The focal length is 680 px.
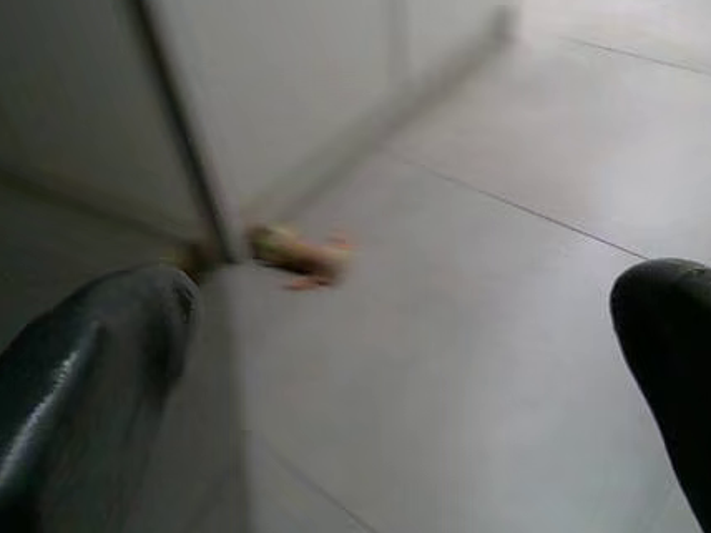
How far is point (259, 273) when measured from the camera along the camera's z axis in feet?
3.485

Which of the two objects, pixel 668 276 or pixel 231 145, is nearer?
pixel 668 276

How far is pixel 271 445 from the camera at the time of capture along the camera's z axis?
877 millimetres

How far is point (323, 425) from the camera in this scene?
2.891 feet

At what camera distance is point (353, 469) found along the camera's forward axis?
84.5cm

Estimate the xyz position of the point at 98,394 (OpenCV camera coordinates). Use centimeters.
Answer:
(-2.6, 1.3, 7.0)

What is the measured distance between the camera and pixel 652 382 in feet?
0.307

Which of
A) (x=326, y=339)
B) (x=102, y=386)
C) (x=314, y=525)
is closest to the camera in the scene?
(x=102, y=386)

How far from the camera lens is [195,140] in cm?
86.6

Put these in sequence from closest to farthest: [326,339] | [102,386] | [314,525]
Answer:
[102,386] < [314,525] < [326,339]

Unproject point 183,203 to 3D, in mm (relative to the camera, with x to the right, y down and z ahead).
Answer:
(-222, -82, 874)

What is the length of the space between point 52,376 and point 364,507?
0.801 meters

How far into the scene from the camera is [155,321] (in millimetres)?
87

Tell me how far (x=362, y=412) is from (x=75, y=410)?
2.746 feet

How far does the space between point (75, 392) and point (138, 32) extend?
82.0 centimetres

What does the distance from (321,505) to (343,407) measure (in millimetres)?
125

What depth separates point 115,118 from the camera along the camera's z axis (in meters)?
0.825

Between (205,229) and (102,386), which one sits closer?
(102,386)

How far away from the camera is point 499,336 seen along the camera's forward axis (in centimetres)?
91.3

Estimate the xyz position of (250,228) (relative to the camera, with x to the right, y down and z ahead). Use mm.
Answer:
(-168, -62, 1079)

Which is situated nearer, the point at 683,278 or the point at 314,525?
the point at 683,278

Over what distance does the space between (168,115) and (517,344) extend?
21.25 inches

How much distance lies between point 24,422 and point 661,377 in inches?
3.02
